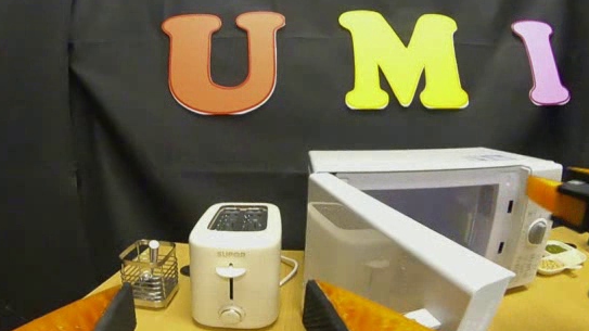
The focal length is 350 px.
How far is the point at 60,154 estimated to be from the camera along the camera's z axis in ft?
2.193

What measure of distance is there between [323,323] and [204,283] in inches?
12.60

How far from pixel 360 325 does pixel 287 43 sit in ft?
2.524

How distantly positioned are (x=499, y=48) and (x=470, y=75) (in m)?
0.144

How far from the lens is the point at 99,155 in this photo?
750 mm

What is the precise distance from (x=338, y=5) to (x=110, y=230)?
0.867 m

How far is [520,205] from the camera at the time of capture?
429 millimetres

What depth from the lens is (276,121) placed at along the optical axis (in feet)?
2.585

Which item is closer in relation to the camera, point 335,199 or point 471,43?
point 335,199

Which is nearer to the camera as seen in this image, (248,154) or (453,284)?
(453,284)

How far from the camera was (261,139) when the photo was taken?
0.788m

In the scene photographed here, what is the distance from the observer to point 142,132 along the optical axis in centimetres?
75.2

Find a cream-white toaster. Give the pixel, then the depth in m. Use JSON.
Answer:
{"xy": [234, 266], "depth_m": 0.399}

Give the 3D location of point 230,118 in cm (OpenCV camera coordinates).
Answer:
(-14.5, -12.1, 77.7)

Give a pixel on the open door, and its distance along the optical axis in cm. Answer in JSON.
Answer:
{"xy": [407, 254], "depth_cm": 20.3}

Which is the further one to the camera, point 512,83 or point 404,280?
point 512,83

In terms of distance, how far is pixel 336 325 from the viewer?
113 millimetres

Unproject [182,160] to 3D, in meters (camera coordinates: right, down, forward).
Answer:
(-0.258, -0.012, 0.773)

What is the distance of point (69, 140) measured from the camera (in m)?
0.692
